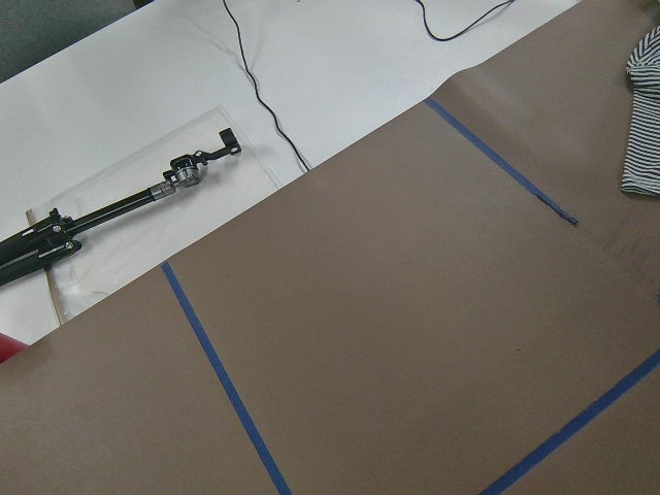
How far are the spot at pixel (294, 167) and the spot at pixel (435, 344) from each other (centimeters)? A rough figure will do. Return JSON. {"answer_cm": 39}
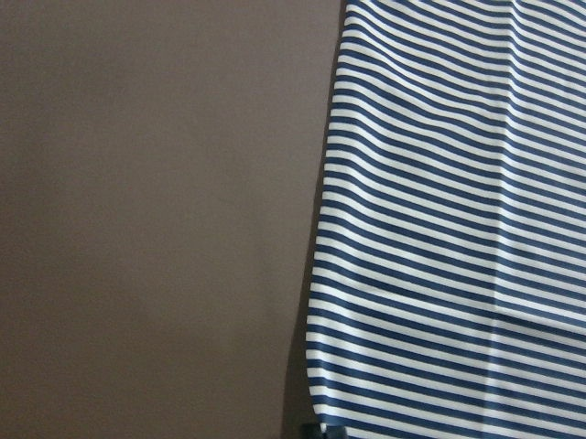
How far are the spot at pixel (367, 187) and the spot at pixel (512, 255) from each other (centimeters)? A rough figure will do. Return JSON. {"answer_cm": 8}
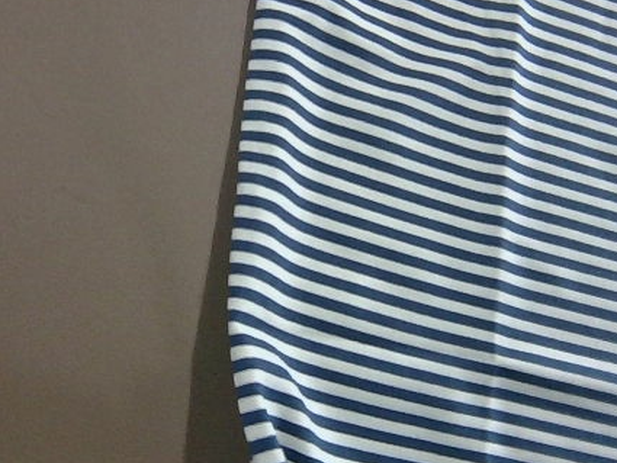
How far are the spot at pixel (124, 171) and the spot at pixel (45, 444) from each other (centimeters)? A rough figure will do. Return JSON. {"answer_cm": 7}
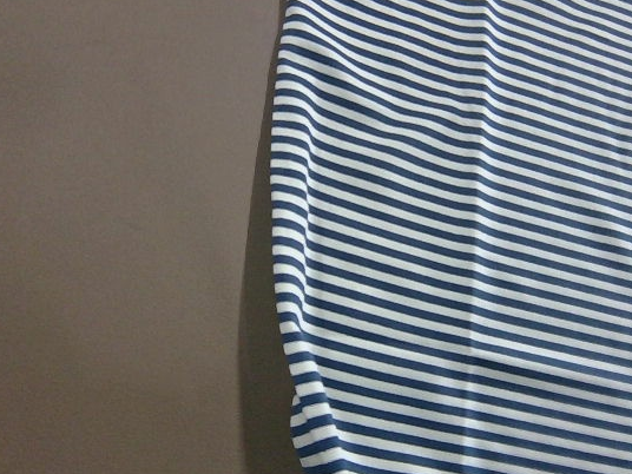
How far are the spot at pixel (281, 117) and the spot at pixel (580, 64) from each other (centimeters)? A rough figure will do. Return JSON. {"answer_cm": 15}
